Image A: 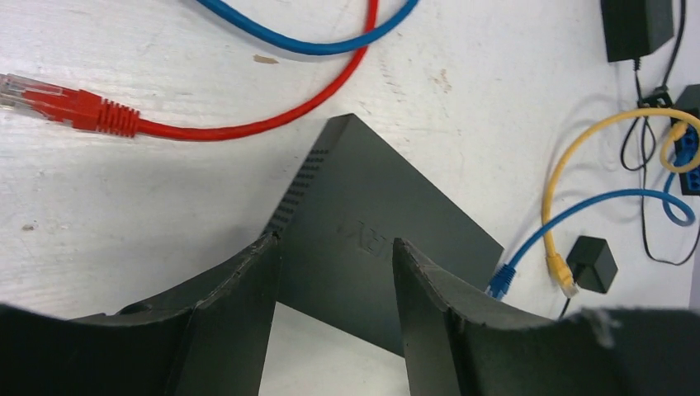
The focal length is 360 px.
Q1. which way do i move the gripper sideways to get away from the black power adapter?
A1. left

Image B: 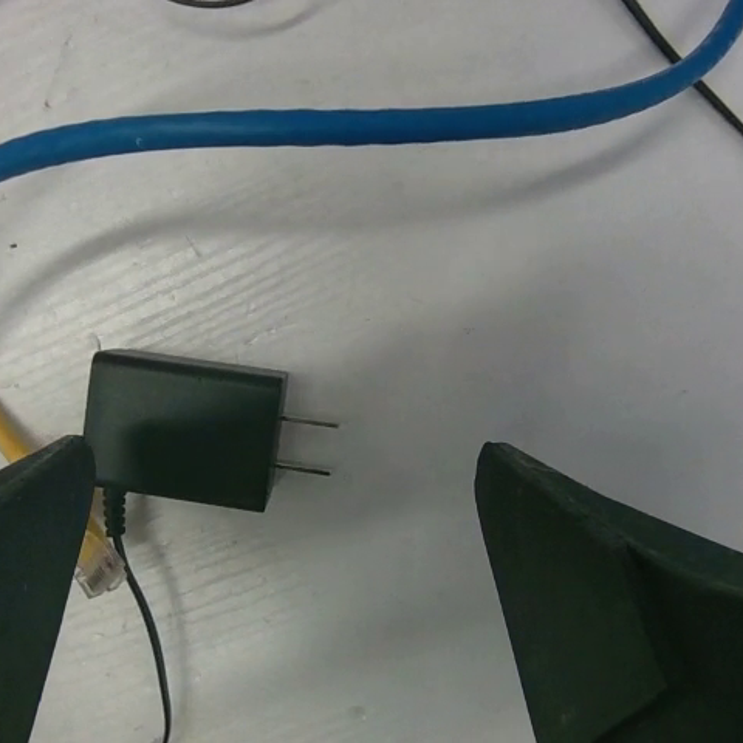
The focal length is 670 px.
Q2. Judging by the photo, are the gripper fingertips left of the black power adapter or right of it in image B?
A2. right

